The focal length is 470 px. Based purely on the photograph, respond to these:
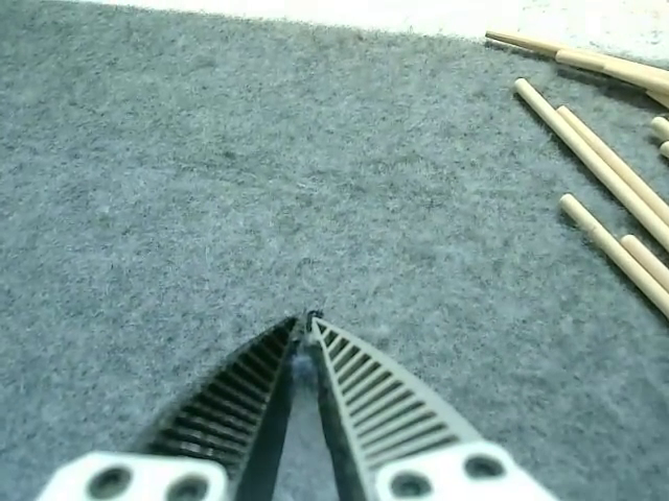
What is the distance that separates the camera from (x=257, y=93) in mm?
240

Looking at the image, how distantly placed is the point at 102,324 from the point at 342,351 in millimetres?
125

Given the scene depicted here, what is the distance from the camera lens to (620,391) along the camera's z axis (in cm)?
15.6

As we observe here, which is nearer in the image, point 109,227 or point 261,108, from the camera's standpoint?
point 109,227

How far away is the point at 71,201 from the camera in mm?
223

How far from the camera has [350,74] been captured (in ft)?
0.777

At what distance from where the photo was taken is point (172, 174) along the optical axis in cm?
22.3

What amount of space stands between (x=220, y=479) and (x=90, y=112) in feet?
0.775

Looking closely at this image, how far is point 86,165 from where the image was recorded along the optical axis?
233 millimetres

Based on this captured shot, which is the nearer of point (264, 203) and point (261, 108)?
point (264, 203)

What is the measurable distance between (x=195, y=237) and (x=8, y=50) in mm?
196

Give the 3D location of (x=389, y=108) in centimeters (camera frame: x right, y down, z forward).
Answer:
(2.6, -6.7, 22.3)

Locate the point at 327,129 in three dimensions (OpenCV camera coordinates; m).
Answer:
(-0.003, -0.057, 0.222)

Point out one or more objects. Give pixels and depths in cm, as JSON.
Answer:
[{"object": "carpet", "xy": [158, 158], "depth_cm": 22.9}]

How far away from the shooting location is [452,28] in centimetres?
24.2

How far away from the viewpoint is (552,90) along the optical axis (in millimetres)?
215

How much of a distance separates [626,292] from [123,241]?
0.203 metres

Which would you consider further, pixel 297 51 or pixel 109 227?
pixel 297 51
